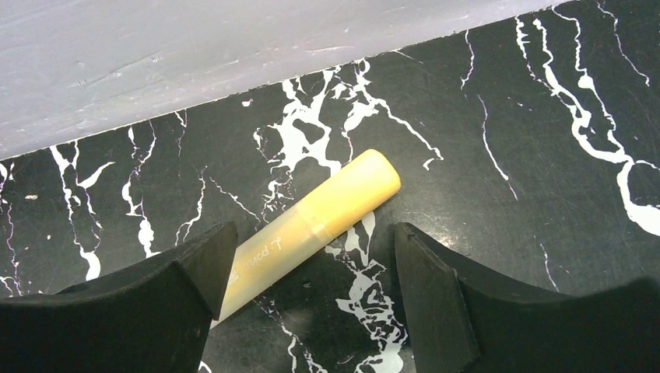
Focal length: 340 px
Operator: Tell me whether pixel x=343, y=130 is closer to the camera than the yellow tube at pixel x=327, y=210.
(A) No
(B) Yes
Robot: (A) No
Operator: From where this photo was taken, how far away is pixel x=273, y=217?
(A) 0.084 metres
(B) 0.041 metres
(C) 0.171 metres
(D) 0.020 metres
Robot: (C) 0.171 metres
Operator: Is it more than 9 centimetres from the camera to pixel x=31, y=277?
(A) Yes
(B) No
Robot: (A) Yes
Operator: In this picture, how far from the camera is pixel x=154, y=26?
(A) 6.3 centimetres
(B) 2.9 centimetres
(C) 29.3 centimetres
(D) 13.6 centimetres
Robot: (D) 13.6 centimetres
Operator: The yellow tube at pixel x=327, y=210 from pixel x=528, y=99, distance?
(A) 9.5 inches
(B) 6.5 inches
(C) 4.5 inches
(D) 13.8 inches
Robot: (C) 4.5 inches
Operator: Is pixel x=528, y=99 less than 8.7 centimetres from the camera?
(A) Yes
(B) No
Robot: (B) No
